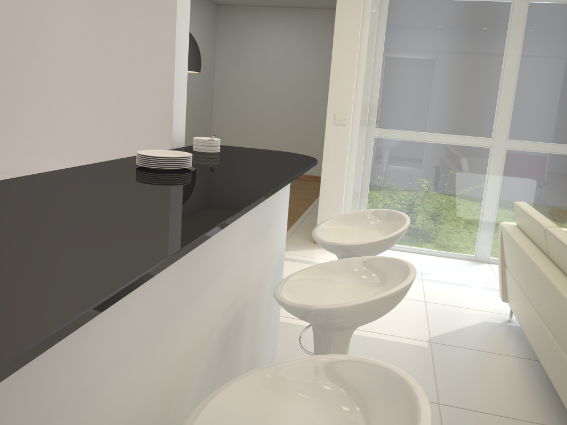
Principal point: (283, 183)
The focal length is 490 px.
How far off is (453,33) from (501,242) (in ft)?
7.49

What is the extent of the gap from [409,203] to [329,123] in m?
1.19

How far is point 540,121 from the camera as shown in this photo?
475cm

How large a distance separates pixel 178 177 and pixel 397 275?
2.66 ft

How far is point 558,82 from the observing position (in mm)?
4665

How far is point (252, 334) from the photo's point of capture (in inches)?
78.4

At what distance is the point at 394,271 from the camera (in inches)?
64.4

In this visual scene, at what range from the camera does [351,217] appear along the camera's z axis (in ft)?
8.12

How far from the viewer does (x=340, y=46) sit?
492 centimetres

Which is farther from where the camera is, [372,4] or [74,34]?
[372,4]

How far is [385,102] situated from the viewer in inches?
199

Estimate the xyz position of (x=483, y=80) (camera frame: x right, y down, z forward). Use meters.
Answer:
(1.96, -1.01, 4.81)

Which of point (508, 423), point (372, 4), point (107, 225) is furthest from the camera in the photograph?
point (372, 4)

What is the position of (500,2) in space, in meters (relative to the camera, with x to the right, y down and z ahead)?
(2.07, -1.73, 4.68)

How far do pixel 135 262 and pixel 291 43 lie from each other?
8.81 metres

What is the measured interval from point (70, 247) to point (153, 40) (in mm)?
1773

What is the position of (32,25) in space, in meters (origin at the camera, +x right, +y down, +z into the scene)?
(-1.32, -0.83, 2.58)

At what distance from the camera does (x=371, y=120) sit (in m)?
5.10

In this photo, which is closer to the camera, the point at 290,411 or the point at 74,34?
the point at 290,411

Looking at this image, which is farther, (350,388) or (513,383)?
(513,383)

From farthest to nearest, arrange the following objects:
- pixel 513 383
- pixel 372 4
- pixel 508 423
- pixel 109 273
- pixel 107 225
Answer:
pixel 372 4 > pixel 513 383 > pixel 508 423 > pixel 107 225 > pixel 109 273

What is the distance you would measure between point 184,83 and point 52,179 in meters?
1.20

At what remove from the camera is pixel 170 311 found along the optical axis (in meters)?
1.17
